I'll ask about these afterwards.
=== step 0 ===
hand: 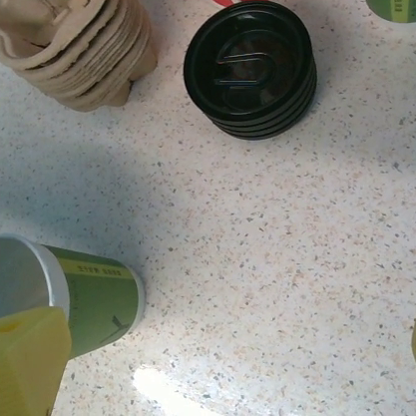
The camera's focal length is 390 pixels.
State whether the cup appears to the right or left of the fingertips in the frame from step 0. left
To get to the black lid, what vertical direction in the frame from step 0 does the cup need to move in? up
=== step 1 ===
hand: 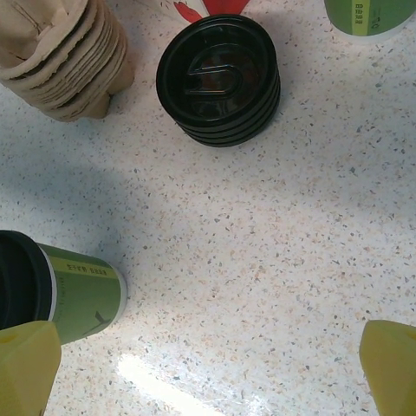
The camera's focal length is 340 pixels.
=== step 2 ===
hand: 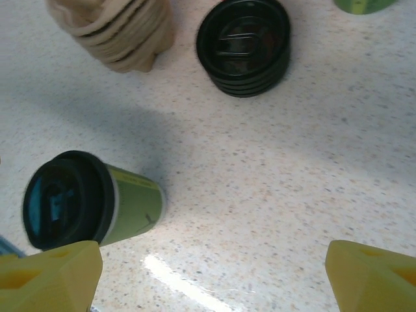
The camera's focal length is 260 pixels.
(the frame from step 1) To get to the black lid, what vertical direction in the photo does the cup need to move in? up
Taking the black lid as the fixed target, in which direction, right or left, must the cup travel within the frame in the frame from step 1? right
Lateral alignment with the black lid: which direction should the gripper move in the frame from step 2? left
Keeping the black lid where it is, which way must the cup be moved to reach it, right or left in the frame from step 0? right
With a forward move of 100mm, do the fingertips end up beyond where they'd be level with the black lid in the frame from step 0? No
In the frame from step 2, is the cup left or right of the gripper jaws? left
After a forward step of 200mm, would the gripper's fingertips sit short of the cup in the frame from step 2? No
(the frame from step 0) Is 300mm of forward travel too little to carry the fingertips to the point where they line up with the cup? No
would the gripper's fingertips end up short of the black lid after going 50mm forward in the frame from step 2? Yes
